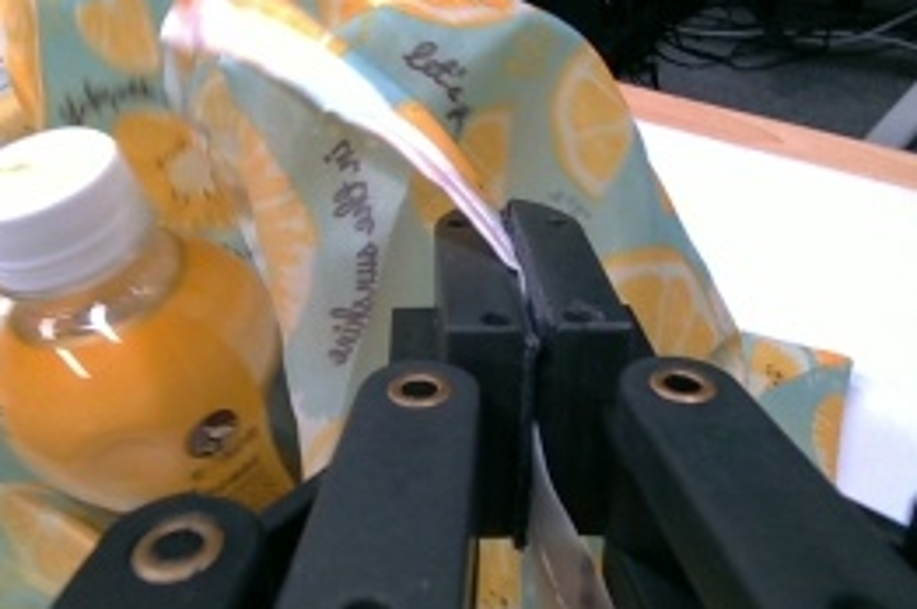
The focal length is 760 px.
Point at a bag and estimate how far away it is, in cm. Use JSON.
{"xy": [330, 92], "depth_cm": 11.6}
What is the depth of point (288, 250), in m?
0.130
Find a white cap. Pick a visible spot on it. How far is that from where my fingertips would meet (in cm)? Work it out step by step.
Where the fingertips would meet: pixel (496, 254), depth ≈ 11.2 cm
White cap: pixel (54, 215), depth ≈ 13.1 cm
Ahead = object depth - fingertip depth = 13.1 - 11.2 = 1.9 cm
Right of the fingertips ≈ -7.5 cm
Down from the fingertips ≈ -0.6 cm
Distance = √(ahead² + right² + down²) = √(1.9² + (-7.5)² + (-0.6)²) = 7.8 cm
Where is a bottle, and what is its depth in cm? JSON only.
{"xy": [134, 348], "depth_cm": 14.4}
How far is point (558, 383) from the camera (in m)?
0.076
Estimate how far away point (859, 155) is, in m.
0.387
